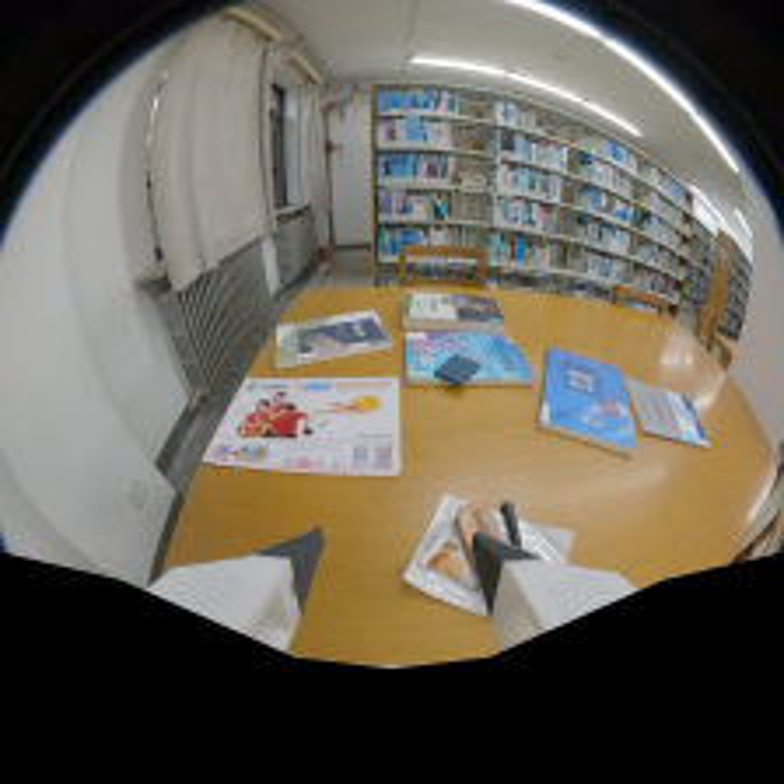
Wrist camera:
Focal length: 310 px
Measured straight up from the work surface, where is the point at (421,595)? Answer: Its height is 0.0 cm.
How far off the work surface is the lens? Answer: It's 34.5 cm up.
